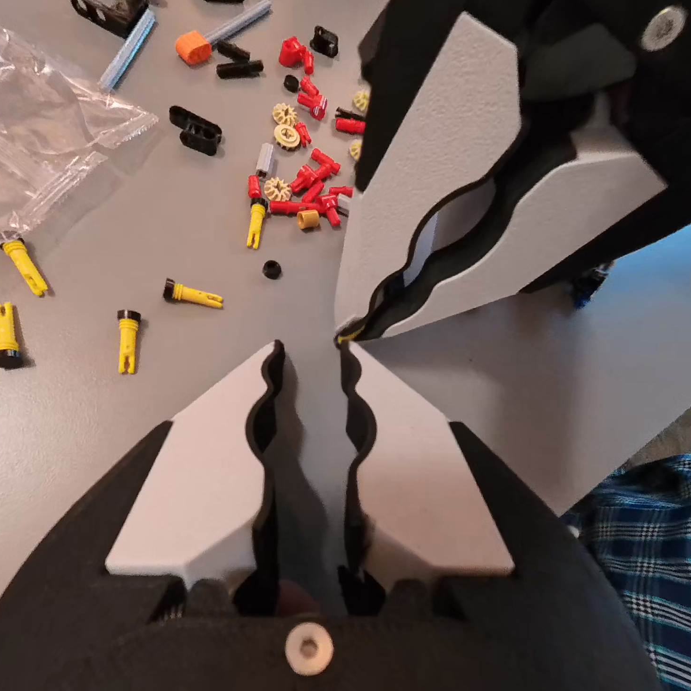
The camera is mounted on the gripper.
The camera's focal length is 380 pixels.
Going straight from the small black bush at pixel (272, 269) to the spot at (370, 588) covers 13.6 cm.
Going straight from the spot at (324, 97) to the grey table at pixel (5, 471) covers 21.6 cm.
Going straight from the spot at (590, 11) to the spot at (535, 59) covers 2.1 cm.
Going straight from the spot at (323, 509) to the spot at (99, 190) covers 15.3 cm.
